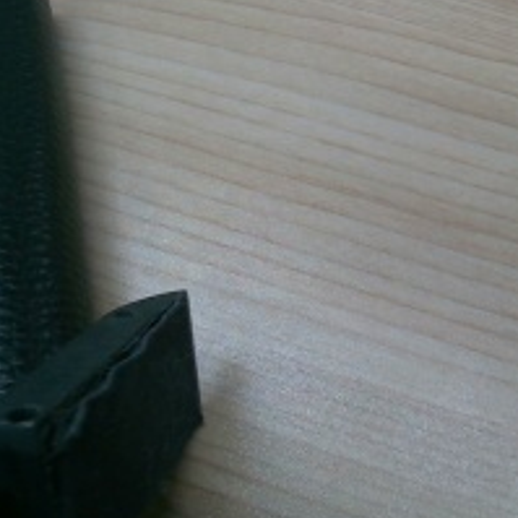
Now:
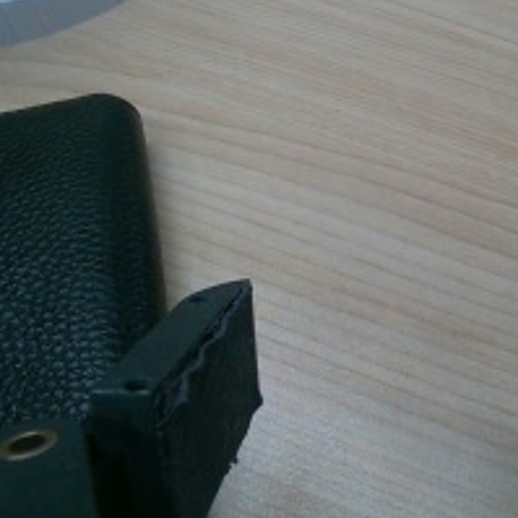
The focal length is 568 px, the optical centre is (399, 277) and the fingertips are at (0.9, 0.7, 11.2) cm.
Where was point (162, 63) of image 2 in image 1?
out of view
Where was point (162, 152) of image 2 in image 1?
[77, 26]
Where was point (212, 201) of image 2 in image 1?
[140, 82]
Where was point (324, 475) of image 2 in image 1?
[283, 405]
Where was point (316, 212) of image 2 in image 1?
[270, 86]
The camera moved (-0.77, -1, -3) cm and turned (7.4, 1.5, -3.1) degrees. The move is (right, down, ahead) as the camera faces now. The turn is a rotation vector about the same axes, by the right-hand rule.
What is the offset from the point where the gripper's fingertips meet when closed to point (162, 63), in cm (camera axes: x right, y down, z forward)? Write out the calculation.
Match in image 1: out of view, so can't triangulate
Estimated depth ≈ 20.4 cm
Right of the camera = (x − centre x) × depth ÷ focal length = (162 − 399) × 20.4 ÷ 568 = -8.5 cm
Down from the camera = (y − centre y) × depth ÷ focal length = (63 − 277) × 20.4 ÷ 568 = -7.7 cm
Offset = (right, down, depth) − fingertips = (-8.5, -7.7, 20.4) − (0.9, 0.7, 11.2) = (-9.4, -8.4, 9.2) cm
Would closing now pinch that exact spot? no
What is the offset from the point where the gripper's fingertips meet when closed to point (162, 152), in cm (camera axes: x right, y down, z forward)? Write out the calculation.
Match in image 1: (77, 26)
Lens distortion: small
Corrected for the turn = (77, 26) rotated by (-7.4, -1.5, 3.1) degrees = (85, 90)
Parallax in x = 85 − 162 = -77 px
Pixels from centre = 85 − 399 = -314 px
Depth = (focal length × move right − pixels from centre × move ahead) ÷ parallax = (568 × (-0.77) − (-314) × (-3)) ÷ (-77) = (-437.36 − 942) ÷ (-77) = -1379.36 ÷ (-77) = 17.9 cm
Right of the camera = (x − centre x) × depth ÷ focal length = (162 − 399) × 17.9 ÷ 568 = -7.5 cm
Down from the camera = (y − centre y) × depth ÷ focal length = (152 − 277) × 17.9 ÷ 568 = -3.9 cm
Offset = (right, down, depth) − fingertips = (-7.5, -3.9, 17.9) − (0.9, 0.7, 11.2) = (-8.4, -4.6, 6.7) cm
Would closing now pinch that exact spot? no
